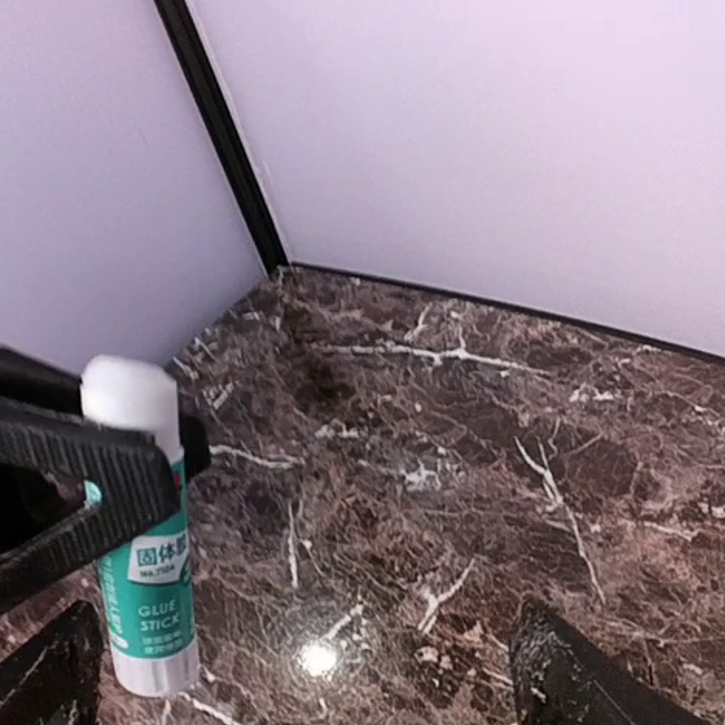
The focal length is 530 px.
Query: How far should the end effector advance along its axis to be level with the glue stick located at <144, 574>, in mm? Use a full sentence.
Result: Measured along the approach axis, the fingertips are short of the glue stick located at <144, 574> by 16 millimeters.
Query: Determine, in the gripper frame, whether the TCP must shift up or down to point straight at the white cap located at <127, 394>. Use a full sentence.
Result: To aim directly at the white cap located at <127, 394>, the end effector must shift, in its own frame, up.
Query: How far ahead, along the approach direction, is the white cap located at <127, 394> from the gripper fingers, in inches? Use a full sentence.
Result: Along the tool axis, the white cap located at <127, 394> sits beyond the tool tip by 1.2 inches.
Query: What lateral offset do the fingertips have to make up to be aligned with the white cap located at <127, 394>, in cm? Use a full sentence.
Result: The arm's lateral step to align the jaws with the white cap located at <127, 394> is 3.7 centimeters to the left.
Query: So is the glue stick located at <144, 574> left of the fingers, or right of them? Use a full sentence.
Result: For alignment with the glue stick located at <144, 574>, the direction of travel is left.
